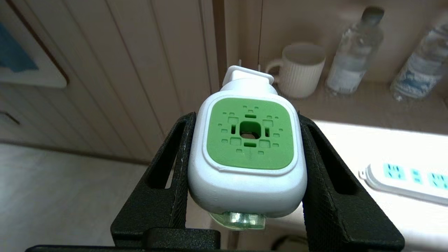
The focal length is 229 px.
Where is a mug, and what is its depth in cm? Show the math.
Pixel: (301, 75)
Edges: (272, 60), (319, 77)
Span in pixels = √((319 − 272)² + (77 − 60)²) = 50 px
True span ≈ 10.9 cm
Depth = focal length × true span ÷ span in pixels = 229 × 10.9 ÷ 50 = 49.9 cm
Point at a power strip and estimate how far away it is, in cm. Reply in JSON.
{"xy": [406, 177], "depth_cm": 37.3}
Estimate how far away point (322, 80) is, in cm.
56.7
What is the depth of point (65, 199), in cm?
127.7
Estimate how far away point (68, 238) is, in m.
1.150
